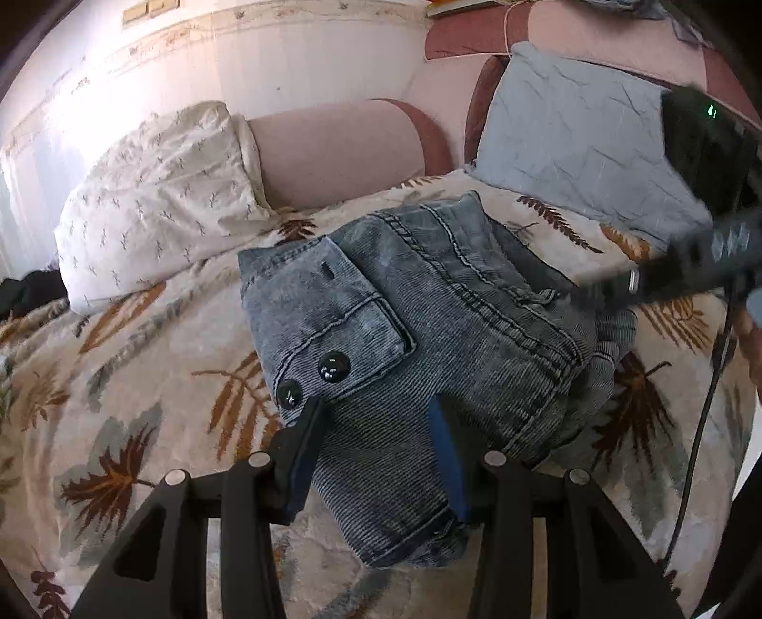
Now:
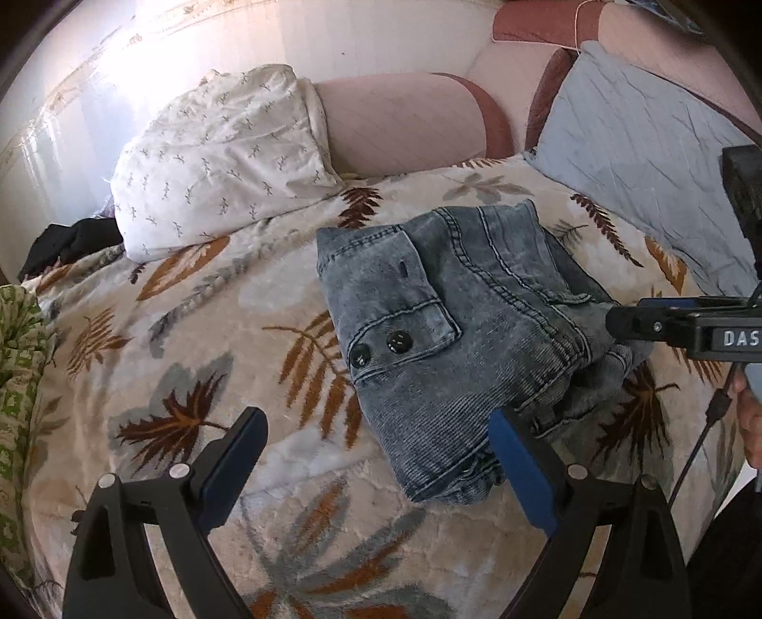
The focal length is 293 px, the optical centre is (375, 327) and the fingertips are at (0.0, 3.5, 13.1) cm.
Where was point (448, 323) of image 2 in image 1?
[395, 328]
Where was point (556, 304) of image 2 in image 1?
[528, 303]
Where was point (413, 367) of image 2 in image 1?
[358, 404]
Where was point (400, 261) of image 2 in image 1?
[321, 263]
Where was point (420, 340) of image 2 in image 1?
[360, 359]
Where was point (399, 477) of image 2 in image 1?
[351, 540]
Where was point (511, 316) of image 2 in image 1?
[476, 331]
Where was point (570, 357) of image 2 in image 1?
[562, 370]
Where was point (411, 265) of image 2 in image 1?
[335, 263]
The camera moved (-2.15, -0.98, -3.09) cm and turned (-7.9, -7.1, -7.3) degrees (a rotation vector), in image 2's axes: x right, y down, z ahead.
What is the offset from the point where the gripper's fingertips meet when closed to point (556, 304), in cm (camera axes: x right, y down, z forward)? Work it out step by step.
Match in image 1: (528, 303)
Lens distortion: too large to triangulate
Depth by eye ≈ 16.5 cm
Right of the camera ≈ 11.8 cm
Down from the camera ≈ -1.5 cm
From the fingertips = (right, down, depth) - fingertips = (11.8, -1.5, 16.5) - (0.0, 3.5, 13.1) = (11.8, -5.0, 3.4) cm
Between the fingers? no
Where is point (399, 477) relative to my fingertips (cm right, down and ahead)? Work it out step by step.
Match in image 1: (351, 540)
Lens distortion: too large to triangulate
Depth by eye ≈ 12.8 cm
Right of the camera ≈ 1.2 cm
Down from the camera ≈ 7.2 cm
From the fingertips = (right, down, depth) - fingertips = (1.2, 7.2, 12.8) - (0.0, 3.5, 13.1) = (1.2, 3.7, -0.3) cm
Between the fingers? no
